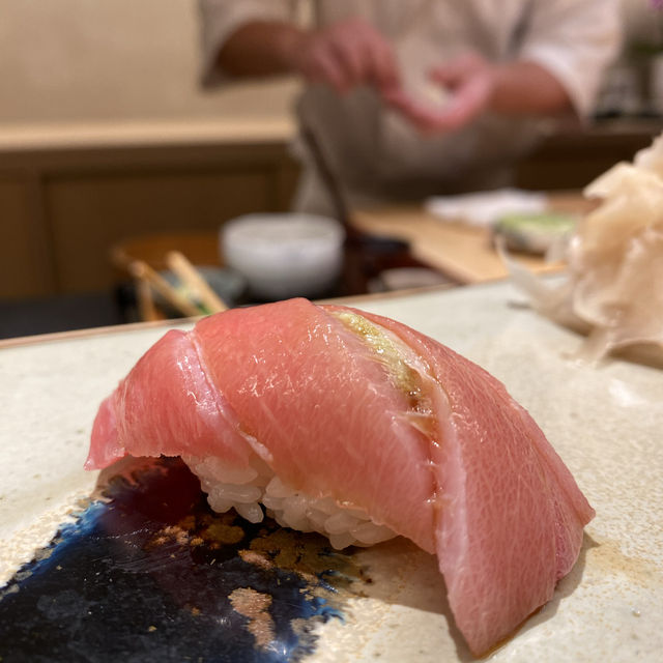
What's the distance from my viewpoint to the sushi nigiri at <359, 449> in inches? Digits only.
5.1

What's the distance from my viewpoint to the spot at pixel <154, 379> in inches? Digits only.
5.4

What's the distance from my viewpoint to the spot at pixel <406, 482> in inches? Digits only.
5.0

